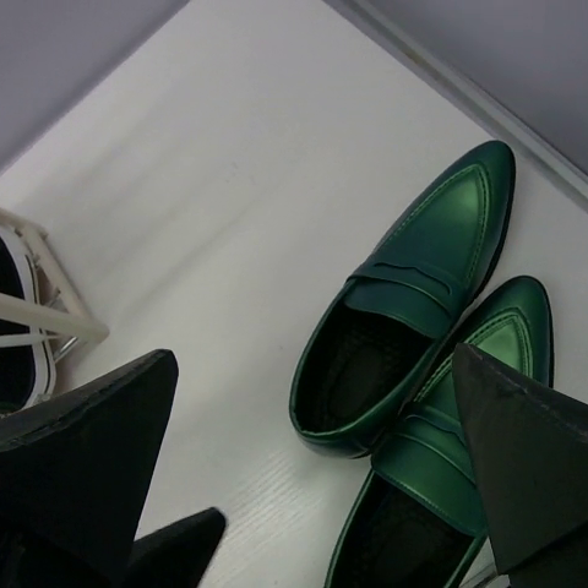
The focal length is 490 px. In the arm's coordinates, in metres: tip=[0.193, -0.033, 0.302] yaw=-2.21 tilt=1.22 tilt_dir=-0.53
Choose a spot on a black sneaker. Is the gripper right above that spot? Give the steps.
Black sneaker: at (4, 364)
Going straight down, the gripper lands at: (413, 416)
Offset right in the image ≈ -0.377 m
Offset up in the image ≈ 0.058 m
Image right, in the arm's axes = (cos(yaw), sin(yaw)) = (cos(-2.21), sin(-2.21)) = (-0.597, -0.803)
Image up, in the arm's axes = (-sin(yaw), cos(yaw)) = (0.803, -0.597)
Move = offset right × image right + offset up × image up = -0.377 × (-0.597, -0.803) + 0.058 × (0.803, -0.597) = (0.272, 0.268) m
Goal = tip + move = (0.193, -0.033) + (0.272, 0.268) = (0.465, 0.235) m
Distance to move = √(0.272² + 0.268²) = 0.382 m
Lined up (within 0.02 m)? 0.382 ≥ 0.02, so no
